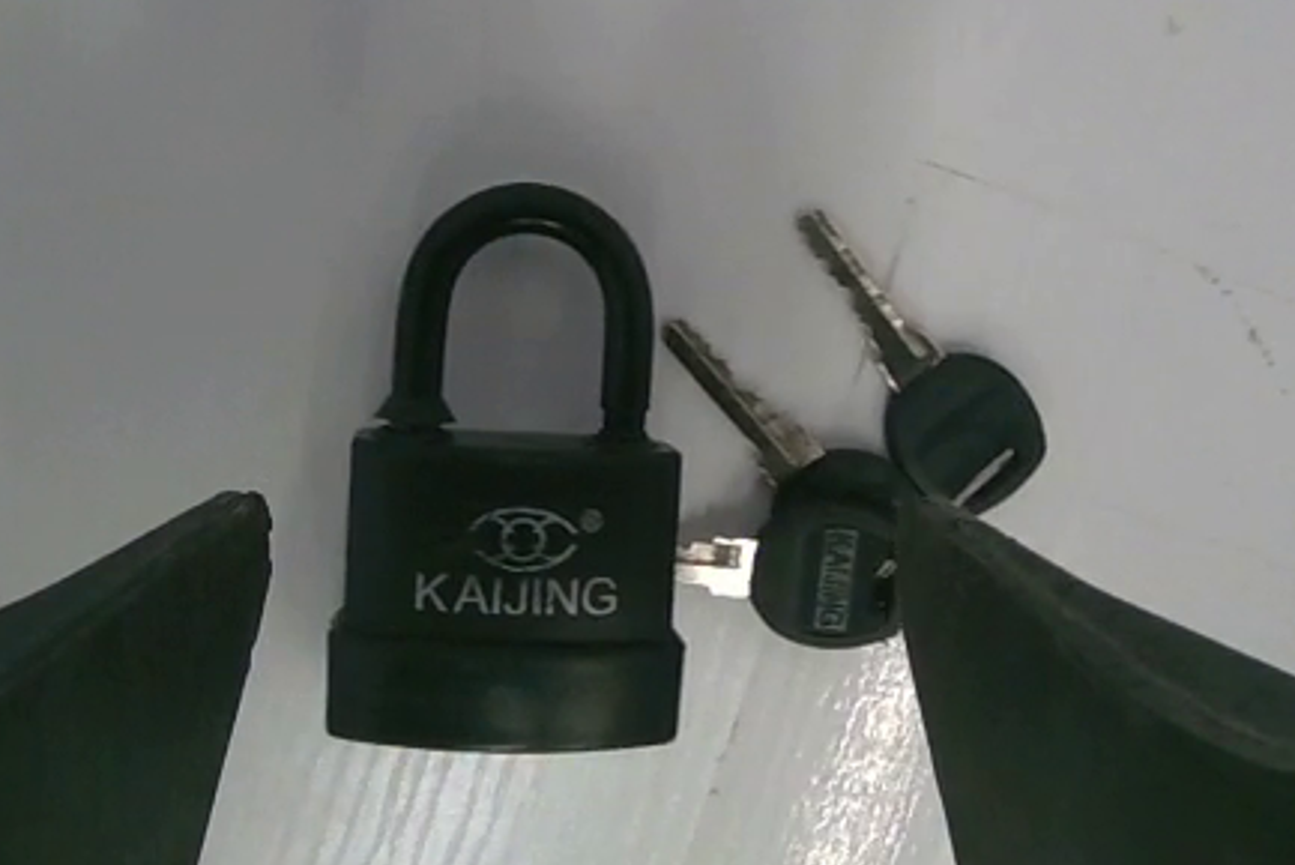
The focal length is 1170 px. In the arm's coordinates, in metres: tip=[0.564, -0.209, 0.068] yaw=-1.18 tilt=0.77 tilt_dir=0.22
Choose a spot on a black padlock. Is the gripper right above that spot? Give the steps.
Black padlock: at (500, 624)
Spot straight below the gripper: (548, 478)
Offset right in the image ≈ -0.008 m
Offset up in the image ≈ -0.022 m
Image right, in the arm's axes = (cos(yaw), sin(yaw)) = (cos(-1.18), sin(-1.18)) = (0.381, -0.925)
Image up, in the arm's axes = (-sin(yaw), cos(yaw)) = (0.925, 0.381)
Move = offset right × image right + offset up × image up = -0.008 × (0.381, -0.925) + (-0.022) × (0.925, 0.381) = (-0.023, -0.001) m
Goal = tip + move = (0.564, -0.209) + (-0.023, -0.001) = (0.541, -0.210) m
Length of the move = √((-0.023)² + (-0.001)²) = 0.023 m
Lined up (within 0.02 m)? 0.023 ≥ 0.02, so no
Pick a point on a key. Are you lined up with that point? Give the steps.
Key: at (967, 444)
Spot straight below the gripper: (548, 478)
Offset right in the image ≈ 0.076 m
Offset up in the image ≈ 0.000 m
Image right, in the arm's axes = (cos(yaw), sin(yaw)) = (cos(-1.18), sin(-1.18)) = (0.381, -0.925)
Image up, in the arm's axes = (-sin(yaw), cos(yaw)) = (0.925, 0.381)
Move = offset right × image right + offset up × image up = 0.076 × (0.381, -0.925) + 0.000 × (0.925, 0.381) = (0.029, -0.070) m
Goal = tip + move = (0.564, -0.209) + (0.029, -0.070) = (0.593, -0.279) m
Length of the move = √(0.029² + (-0.070)²) = 0.076 m
Lined up (within 0.02 m)? 0.076 ≥ 0.02, so no
